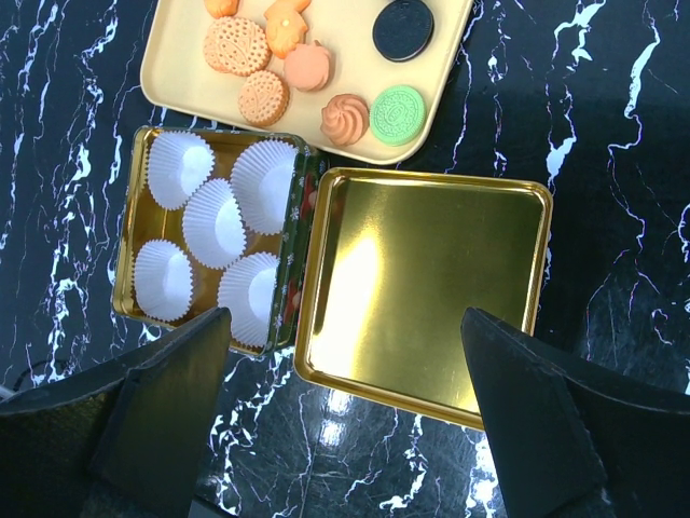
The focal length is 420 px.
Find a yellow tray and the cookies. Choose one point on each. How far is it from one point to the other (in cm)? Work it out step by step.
Yellow tray: pixel (334, 32), depth ~ 35.0 cm
Cookies: pixel (266, 97), depth ~ 36.2 cm
Offset in the image plane ~ 7.7 cm
Depth offset = 36.2 - 35.0 = 1.2 cm
Straight-line distance = sqrt(offset in the image plane**2 + depth offset**2) = sqrt(7.7**2 + 1.2**2) = 7.8 cm
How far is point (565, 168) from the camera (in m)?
0.285
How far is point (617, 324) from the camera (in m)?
0.272
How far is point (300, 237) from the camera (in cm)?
32.5
